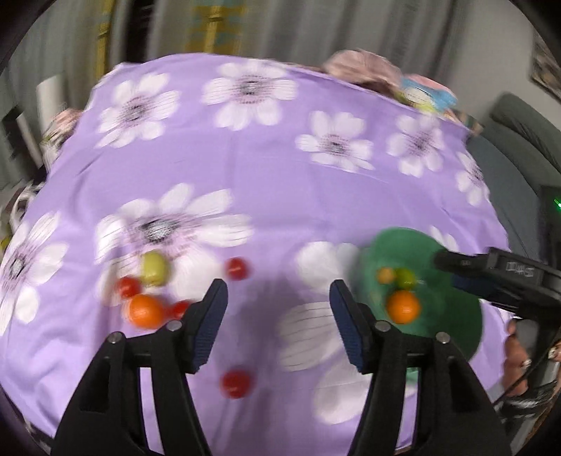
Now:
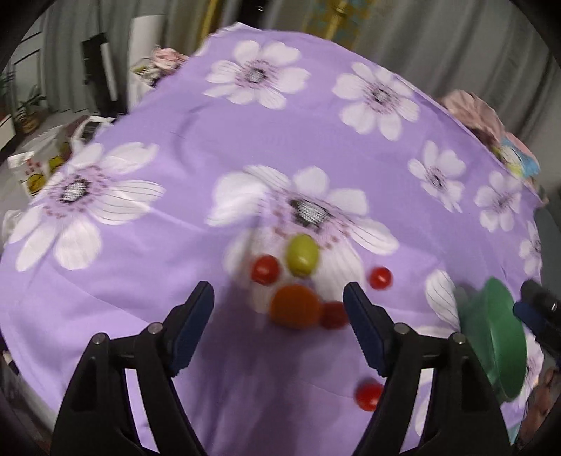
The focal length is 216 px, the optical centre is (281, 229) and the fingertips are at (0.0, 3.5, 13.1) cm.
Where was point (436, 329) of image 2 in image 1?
[317, 305]
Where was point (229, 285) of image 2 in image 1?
[101, 308]
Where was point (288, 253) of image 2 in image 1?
[141, 271]
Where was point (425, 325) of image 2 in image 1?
[301, 304]
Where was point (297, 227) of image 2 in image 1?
[150, 247]
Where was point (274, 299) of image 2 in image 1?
[130, 311]
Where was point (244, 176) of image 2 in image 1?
[110, 218]
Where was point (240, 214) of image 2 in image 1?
[108, 249]
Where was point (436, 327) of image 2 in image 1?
[316, 303]
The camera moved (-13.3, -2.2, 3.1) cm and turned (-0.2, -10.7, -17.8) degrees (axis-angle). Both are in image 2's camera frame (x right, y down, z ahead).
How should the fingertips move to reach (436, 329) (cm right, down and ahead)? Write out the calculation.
Same point in image 1: (317, 305)
Lens distortion: too large to triangulate
Depth by eye ~ 18.8 cm
Right of the camera ~ 18.7 cm
Down from the camera ~ 12.0 cm
From the fingertips = (right, down, depth) - fingertips = (18.7, 12.0, 18.8) - (0.0, 3.5, 13.1) = (18.7, 8.5, 5.7) cm
Is that point where the fingertips would close? no
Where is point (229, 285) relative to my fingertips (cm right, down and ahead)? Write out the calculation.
Same point in image 1: (101, 308)
Lens distortion: too large to triangulate
Depth by eye ~ 15.5 cm
Right of the camera ~ -3.9 cm
Down from the camera ~ 4.2 cm
From the fingertips = (right, down, depth) - fingertips = (-3.9, 4.2, 15.5) - (0.0, 3.5, 13.1) = (-3.9, 0.7, 2.4) cm
Is that point where the fingertips would close? no
